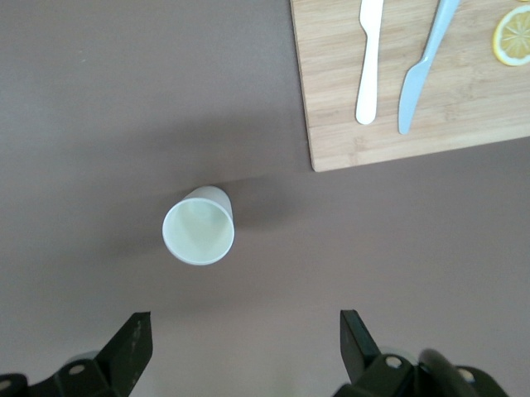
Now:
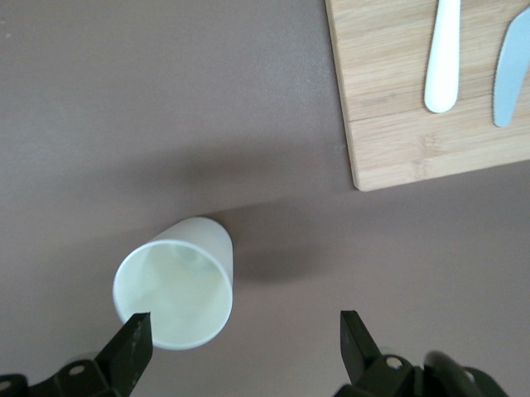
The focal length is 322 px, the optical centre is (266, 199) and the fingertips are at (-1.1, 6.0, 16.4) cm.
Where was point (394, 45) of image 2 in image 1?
[338, 81]
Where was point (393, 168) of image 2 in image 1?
[336, 157]
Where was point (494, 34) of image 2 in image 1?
[399, 77]
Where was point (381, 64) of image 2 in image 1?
[329, 92]
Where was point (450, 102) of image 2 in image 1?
[372, 117]
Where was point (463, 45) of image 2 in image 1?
[380, 83]
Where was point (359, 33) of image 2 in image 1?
[316, 72]
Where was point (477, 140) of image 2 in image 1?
[388, 141]
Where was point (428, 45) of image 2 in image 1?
[359, 82]
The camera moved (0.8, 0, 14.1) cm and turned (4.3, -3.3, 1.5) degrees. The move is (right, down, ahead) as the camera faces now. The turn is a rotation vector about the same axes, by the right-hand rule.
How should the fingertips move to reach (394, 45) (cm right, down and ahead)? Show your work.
Same point in image 1: (338, 81)
Lens distortion: small
Corrected for the turn = (338, 81) rotated by (-4.3, 3.3, -1.5) degrees = (353, 104)
Shift in y = 104 - 45 = 59 px
Pixels from centre = 104 - 199 = -95 px
Depth = (focal length * move down - pixels from centre * move ahead) / shift = (322 * 0 - (-95) * 14.1) / 59 = (0 - (-1339.5)) / 59 = 1339.5 / 59 = 22.7 cm
Right of the camera ≈ 9.1 cm
Down from the camera ≈ -11.0 cm
Offset = (right, down, depth) - fingertips = (9.1, -11.0, 22.7) - (-1.1, 6.0, 16.4) = (10.2, -17.0, 6.3) cm
If I closed now, would that point be between the fingertips? no
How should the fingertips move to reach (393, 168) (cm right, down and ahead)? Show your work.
Same point in image 1: (336, 157)
Lens distortion: small
Corrected for the turn = (336, 157) rotated by (-4.3, 3.3, -1.5) degrees = (354, 179)
Shift in x = 354 - 393 = -39 px
Pixels from centre = 354 - 266 = 88 px
Depth = (focal length * move right - pixels from centre * move ahead) / shift = (322 * 0.8 - 88 * 14.1) / (-39) = (257.6 - 1240.8) / (-39) = -983.2 / (-39) = 25.2 cm
Right of the camera = (x - centre x) * depth / focal length = (393 - 266) * 25.2 / 322 = 9.9 cm
Down from the camera = (y - centre y) * depth / focal length = (168 - 199) * 25.2 / 322 = -2.4 cm
Offset = (right, down, depth) - fingertips = (9.9, -2.4, 25.2) - (-1.1, 6.0, 16.4) = (11.0, -8.4, 8.8) cm
If I closed now, would that point be between the fingertips? no
